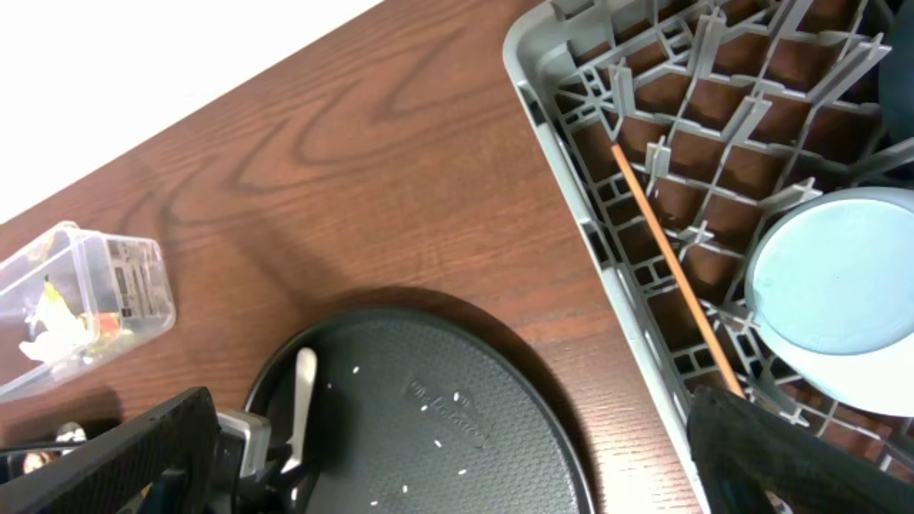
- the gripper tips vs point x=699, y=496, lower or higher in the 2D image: higher
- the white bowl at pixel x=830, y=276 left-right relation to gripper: right
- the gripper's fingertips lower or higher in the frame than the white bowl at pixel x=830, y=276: lower
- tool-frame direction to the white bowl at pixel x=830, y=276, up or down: down
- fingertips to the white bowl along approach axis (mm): 133
